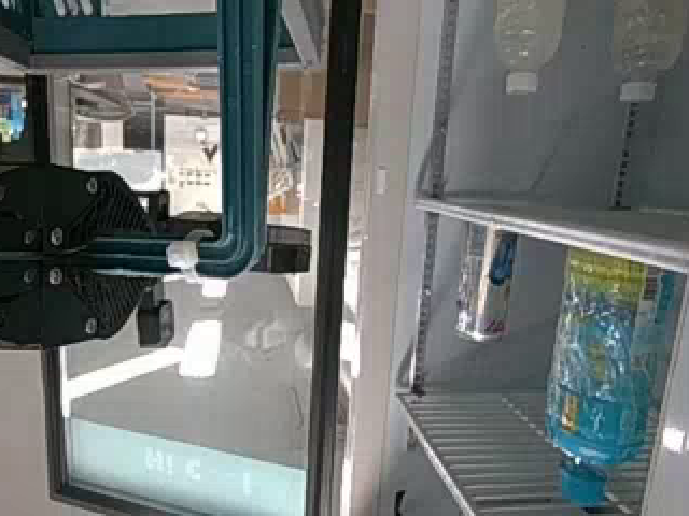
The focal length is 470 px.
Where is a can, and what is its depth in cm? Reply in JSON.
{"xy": [487, 263], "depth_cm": 49.0}
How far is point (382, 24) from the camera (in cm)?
59.8
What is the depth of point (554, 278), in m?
0.691
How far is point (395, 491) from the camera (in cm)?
70.0
